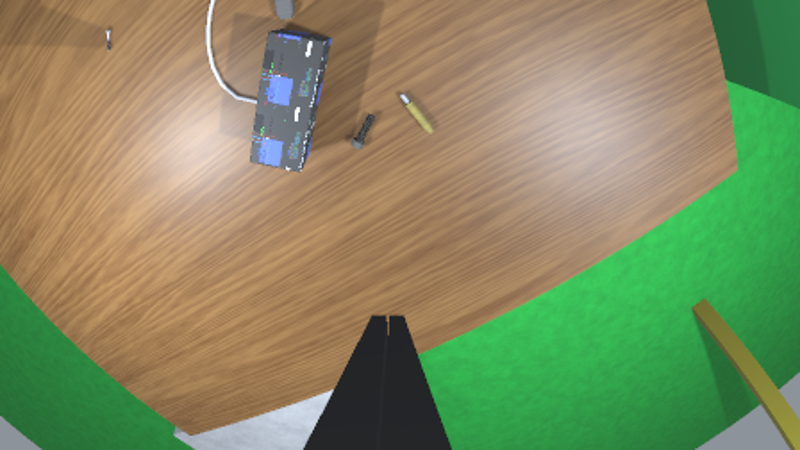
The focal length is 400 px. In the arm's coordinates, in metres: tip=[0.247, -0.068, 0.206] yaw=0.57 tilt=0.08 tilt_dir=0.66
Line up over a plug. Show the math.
Plug: at (416, 113)
Spot straight below the gripper: (379, 117)
Error right in the picture ≈ 0.037 m
Error up in the picture ≈ 0.005 m
Picture right, in the arm's axes = (cos(yaw), sin(yaw)) = (cos(0.57), sin(0.57)) = (0.842, 0.540)
Picture up, in the arm's axes = (-sin(yaw), cos(yaw)) = (-0.540, 0.842)
Move = error right · picture right + error up · picture up = 0.037 · (0.842, 0.540) + 0.005 · (-0.540, 0.842) = (0.028, 0.024) m
Target = tip + move = (0.247, -0.068) + (0.028, 0.024) = (0.275, -0.044) m
Length of the move = √(0.028² + 0.024²) = 0.037 m
Lined up already (within 0.02 m)? 0.037 ≥ 0.02, so no
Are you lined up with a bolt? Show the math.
Bolt: at (363, 133)
Spot straight below the gripper: (379, 117)
Error right in the picture ≈ -0.016 m
Error up in the picture ≈ -0.014 m
Picture right, in the arm's axes = (cos(yaw), sin(yaw)) = (cos(0.57), sin(0.57)) = (0.842, 0.540)
Picture up, in the arm's axes = (-sin(yaw), cos(yaw)) = (-0.540, 0.842)
Move = error right · picture right + error up · picture up = -0.016 · (0.842, 0.540) + (-0.014) · (-0.540, 0.842) = (-0.006, -0.020) m
Target = tip + move = (0.247, -0.068) + (-0.006, -0.020) = (0.241, -0.088) m
Length of the move = √((-0.006)² + (-0.020)²) = 0.021 m
Lined up (within 0.02 m)? 0.021 ≥ 0.02, so no
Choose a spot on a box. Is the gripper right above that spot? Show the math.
Box: at (288, 99)
Spot straight below the gripper: (379, 117)
Error right in the picture ≈ -0.078 m
Error up in the picture ≈ 0.034 m
Picture right, in the arm's axes = (cos(yaw), sin(yaw)) = (cos(0.57), sin(0.57)) = (0.842, 0.540)
Picture up, in the arm's axes = (-sin(yaw), cos(yaw)) = (-0.540, 0.842)
Move = error right · picture right + error up · picture up = -0.078 · (0.842, 0.540) + 0.034 · (-0.540, 0.842) = (-0.084, -0.013) m
Target = tip + move = (0.247, -0.068) + (-0.084, -0.013) = (0.163, -0.081) m
Length of the move = √((-0.084)² + (-0.013)²) = 0.085 m
Lined up (within 0.02 m)? 0.085 ≥ 0.02, so no
